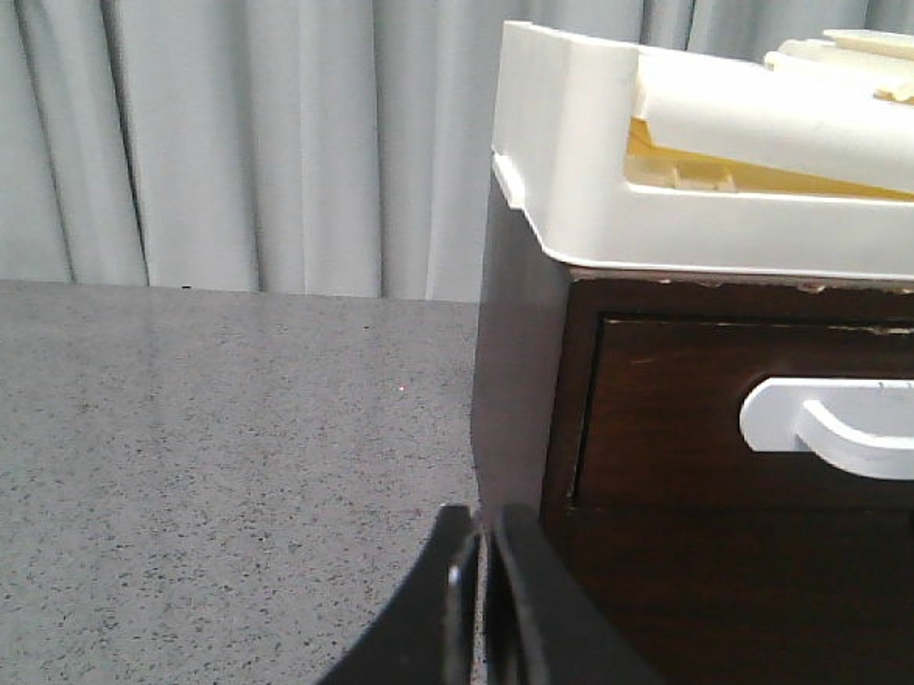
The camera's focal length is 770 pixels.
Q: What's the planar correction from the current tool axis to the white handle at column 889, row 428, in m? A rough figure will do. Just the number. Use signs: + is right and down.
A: (0.15, 0.06)
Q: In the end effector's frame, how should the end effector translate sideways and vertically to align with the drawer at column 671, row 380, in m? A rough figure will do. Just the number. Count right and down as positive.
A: (0.07, 0.04)
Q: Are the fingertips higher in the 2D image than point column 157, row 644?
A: yes
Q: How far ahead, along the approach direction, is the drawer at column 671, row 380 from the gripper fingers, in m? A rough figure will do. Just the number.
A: 0.16
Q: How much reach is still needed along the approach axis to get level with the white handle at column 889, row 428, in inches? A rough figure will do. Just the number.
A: 6
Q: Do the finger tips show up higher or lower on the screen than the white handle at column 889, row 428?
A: lower
